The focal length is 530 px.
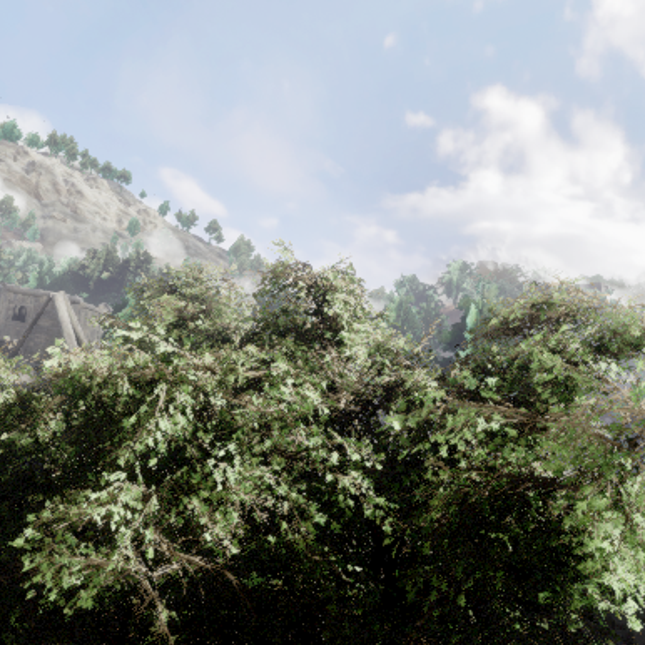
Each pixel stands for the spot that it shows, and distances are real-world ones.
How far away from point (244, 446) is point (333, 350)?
2.83 m

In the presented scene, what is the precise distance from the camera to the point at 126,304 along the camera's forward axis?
38774 millimetres

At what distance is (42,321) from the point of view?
22.4 meters

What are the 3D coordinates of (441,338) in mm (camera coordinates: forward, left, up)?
(28387, -6212, -799)

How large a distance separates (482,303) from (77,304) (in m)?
24.1

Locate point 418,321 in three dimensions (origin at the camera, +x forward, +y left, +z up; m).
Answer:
(44.43, -7.83, 0.12)

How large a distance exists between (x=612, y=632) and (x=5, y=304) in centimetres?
3304

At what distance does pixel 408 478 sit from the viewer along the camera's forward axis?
16.7 feet

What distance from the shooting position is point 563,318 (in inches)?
278

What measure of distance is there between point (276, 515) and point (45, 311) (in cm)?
2152

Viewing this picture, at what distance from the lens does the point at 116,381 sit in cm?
480

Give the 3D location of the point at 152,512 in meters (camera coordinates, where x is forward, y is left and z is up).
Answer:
(3.92, 1.25, -1.39)

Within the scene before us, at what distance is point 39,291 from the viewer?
3129 cm

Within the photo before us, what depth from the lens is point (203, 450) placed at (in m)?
4.46

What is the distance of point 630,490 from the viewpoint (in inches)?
92.2

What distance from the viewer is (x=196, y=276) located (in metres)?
13.7
